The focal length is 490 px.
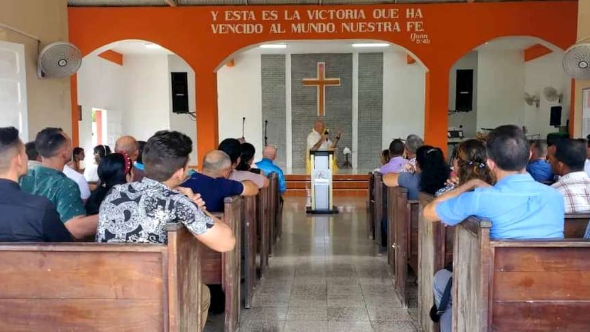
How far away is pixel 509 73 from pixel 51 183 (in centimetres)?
1174

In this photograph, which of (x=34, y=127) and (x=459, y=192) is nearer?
(x=459, y=192)

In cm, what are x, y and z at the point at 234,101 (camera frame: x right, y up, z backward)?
(-154, 163, -1261)

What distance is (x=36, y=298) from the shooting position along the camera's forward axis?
72.4 inches

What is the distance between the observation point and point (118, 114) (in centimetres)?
1238

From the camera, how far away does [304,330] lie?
305cm

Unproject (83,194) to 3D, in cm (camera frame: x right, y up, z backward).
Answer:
(-150, -21, -351)

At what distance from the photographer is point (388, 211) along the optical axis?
4.37 metres

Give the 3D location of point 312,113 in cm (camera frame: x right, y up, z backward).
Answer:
(43, 132, -1241)

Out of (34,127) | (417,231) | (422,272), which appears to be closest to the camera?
(422,272)

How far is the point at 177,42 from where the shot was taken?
7191 millimetres

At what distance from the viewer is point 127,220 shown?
6.36 feet

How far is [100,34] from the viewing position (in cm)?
713

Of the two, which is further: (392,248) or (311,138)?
(311,138)

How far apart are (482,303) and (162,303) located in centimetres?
118

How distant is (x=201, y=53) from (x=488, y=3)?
13.7ft

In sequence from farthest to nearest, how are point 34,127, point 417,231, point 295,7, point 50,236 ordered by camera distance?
point 295,7, point 34,127, point 417,231, point 50,236

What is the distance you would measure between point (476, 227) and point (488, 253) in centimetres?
10

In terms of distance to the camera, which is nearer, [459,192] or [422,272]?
[459,192]

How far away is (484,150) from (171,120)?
1098 centimetres

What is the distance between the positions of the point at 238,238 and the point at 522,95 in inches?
431

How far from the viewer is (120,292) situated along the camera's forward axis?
6.06 feet

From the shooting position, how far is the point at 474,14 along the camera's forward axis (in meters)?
7.02
